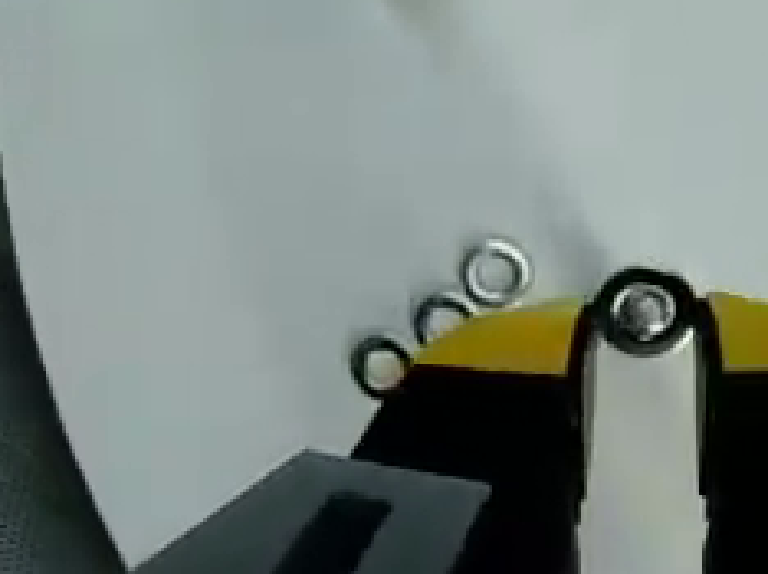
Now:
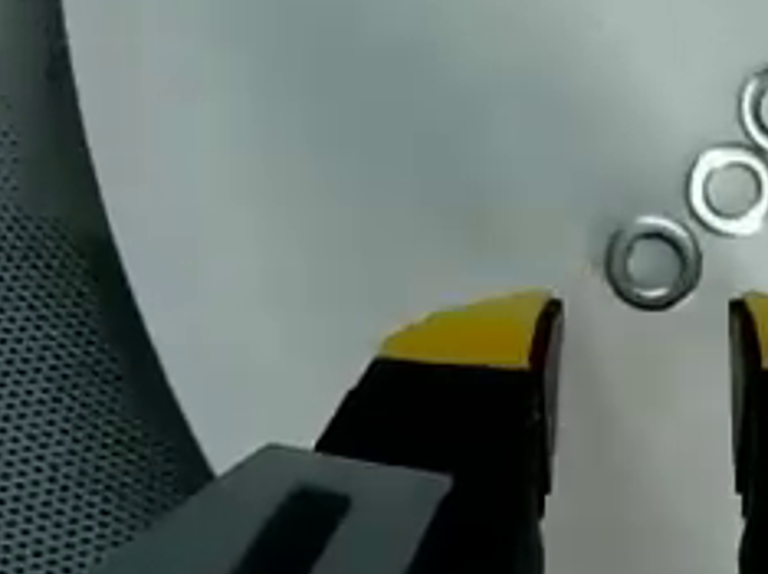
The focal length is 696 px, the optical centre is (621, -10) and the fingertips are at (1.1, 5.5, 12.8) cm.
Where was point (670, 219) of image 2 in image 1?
[402, 337]
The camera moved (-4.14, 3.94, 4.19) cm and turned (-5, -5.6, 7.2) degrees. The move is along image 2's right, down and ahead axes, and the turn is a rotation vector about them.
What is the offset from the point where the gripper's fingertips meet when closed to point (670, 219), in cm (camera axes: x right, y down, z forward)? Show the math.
Match in image 1: (402, 337)
Lens distortion: too large to triangulate
Depth by eye ≈ 13.6 cm
Right of the camera ≈ 1.0 cm
Down from the camera ≈ 4.7 cm
Offset = (right, down, depth) - fingertips = (1.0, 4.7, 13.6) - (1.1, 5.5, 12.8) = (-0.1, -0.8, 0.8) cm
Would closing now pinch that exact spot? maybe
